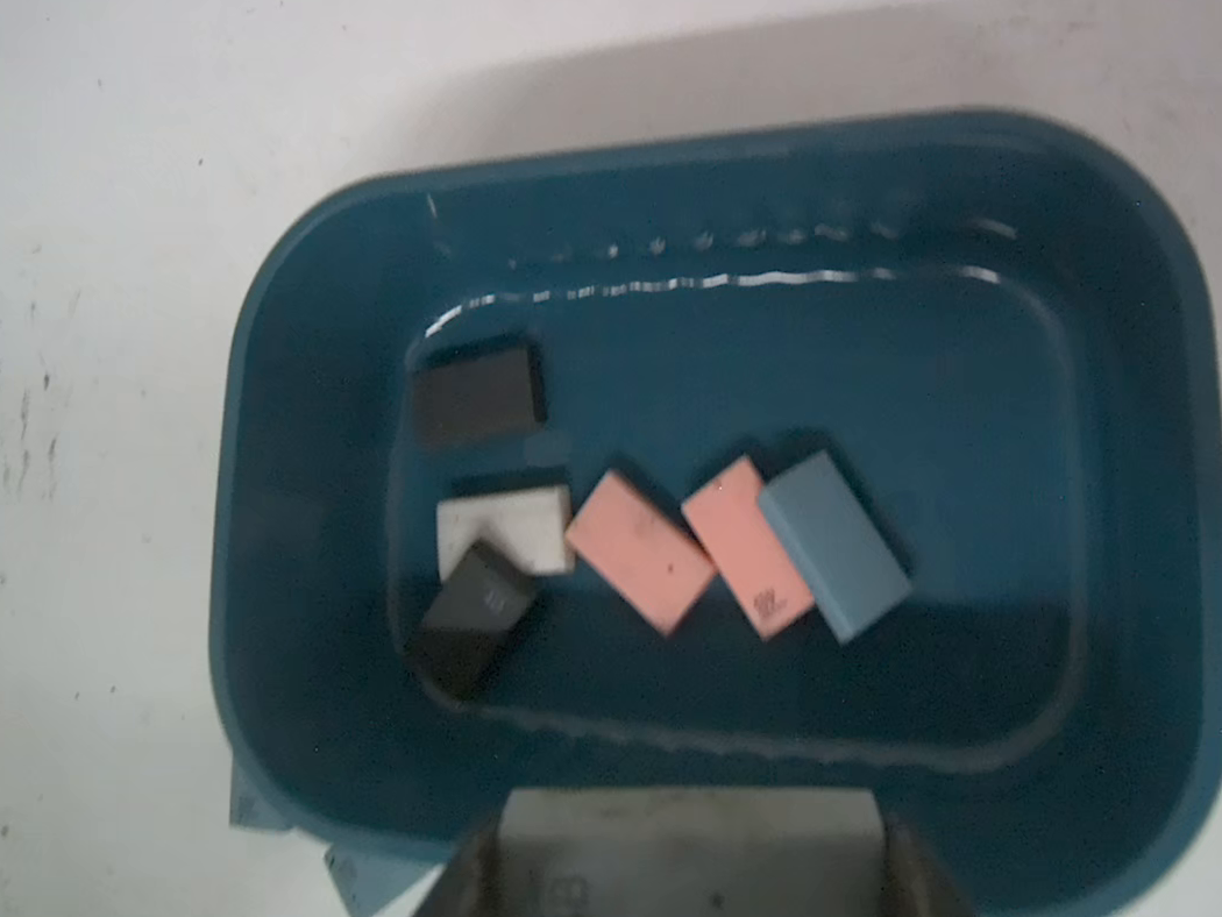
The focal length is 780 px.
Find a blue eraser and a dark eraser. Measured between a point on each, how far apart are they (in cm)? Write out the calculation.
Blue eraser: pixel (818, 520), depth ~ 21.9 cm
Dark eraser: pixel (477, 399), depth ~ 26.0 cm
Gap in the image plane ~ 11.1 cm
Depth gap = 26.0 - 21.9 = 4.1 cm
Total distance = sqrt(gap in the image plane**2 + depth gap**2) = sqrt(11.1**2 + 4.1**2) = 11.8 cm
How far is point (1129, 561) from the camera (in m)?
0.19
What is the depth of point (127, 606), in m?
0.31
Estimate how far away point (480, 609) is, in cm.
24.6
